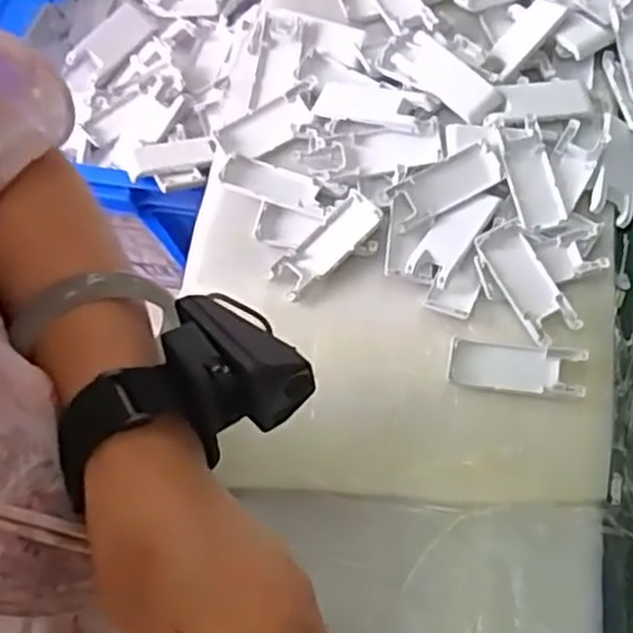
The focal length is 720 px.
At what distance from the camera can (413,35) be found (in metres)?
0.665

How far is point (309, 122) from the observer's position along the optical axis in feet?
2.137

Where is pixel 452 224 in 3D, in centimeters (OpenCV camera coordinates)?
(11.8, -7.6, 59.7)

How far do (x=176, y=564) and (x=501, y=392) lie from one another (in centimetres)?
33.3

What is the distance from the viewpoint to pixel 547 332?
0.537 m

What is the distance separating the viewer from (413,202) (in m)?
0.595

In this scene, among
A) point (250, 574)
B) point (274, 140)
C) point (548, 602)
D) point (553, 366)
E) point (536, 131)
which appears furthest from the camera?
point (274, 140)

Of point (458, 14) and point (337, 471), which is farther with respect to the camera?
point (458, 14)

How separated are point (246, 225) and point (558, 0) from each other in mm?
365

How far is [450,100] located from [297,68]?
0.482 feet

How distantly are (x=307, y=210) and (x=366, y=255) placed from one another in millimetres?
66

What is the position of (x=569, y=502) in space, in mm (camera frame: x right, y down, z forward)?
(186, 135, 488)

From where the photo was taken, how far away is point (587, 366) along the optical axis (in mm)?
525

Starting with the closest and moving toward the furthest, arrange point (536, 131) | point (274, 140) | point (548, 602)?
point (548, 602), point (536, 131), point (274, 140)

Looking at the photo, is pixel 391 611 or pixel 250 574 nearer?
pixel 250 574

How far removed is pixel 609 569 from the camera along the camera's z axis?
0.467 metres

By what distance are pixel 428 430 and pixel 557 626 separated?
0.542 ft

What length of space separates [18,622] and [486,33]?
62.9 centimetres

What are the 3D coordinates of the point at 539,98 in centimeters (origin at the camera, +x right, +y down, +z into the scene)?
(20.0, -19.1, 62.0)

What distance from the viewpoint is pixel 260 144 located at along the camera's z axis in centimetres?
66.2

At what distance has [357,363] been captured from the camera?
0.560m

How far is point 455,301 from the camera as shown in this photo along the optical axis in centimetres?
57.2

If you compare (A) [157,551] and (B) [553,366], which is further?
(B) [553,366]
